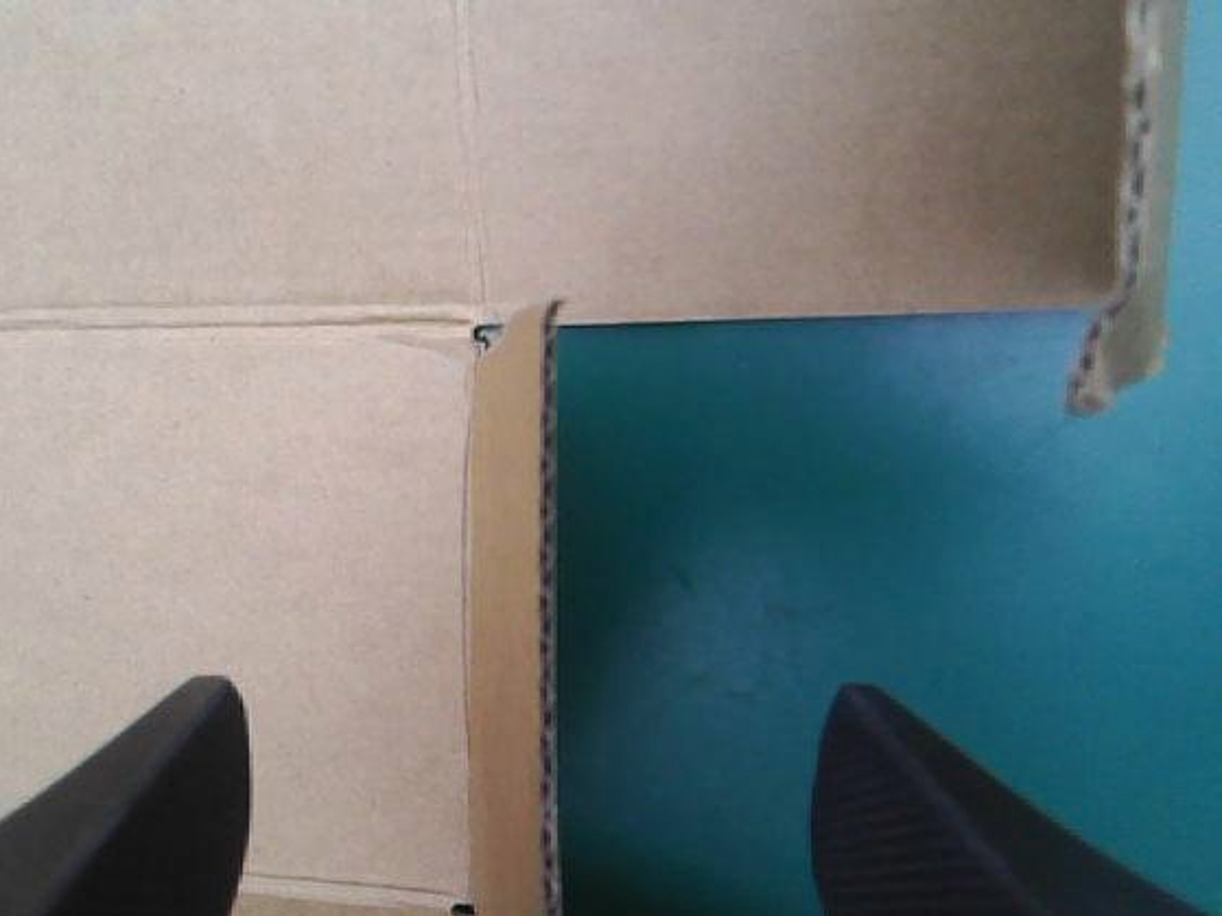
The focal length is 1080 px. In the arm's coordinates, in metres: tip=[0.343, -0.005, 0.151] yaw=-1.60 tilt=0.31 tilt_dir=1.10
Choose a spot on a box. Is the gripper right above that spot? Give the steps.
Box: pixel (169, 416)
Spot straight below the gripper: (636, 571)
Offset right in the image ~ -0.089 m
Offset up in the image ~ 0.021 m
Image right, in the arm's axes = (cos(yaw), sin(yaw)) = (cos(-1.60), sin(-1.60)) = (-0.029, -1.000)
Image up, in the arm's axes = (-sin(yaw), cos(yaw)) = (1.000, -0.029)
Move = offset right * image right + offset up * image up = -0.089 * (-0.029, -1.000) + 0.021 * (1.000, -0.029) = (0.024, 0.088) m
Goal = tip + move = (0.343, -0.005) + (0.024, 0.088) = (0.367, 0.083) m
Distance to move = sqrt(0.024**2 + 0.088**2) = 0.091 m
Lined up (within 0.02 m)? 0.091 >= 0.02, so no
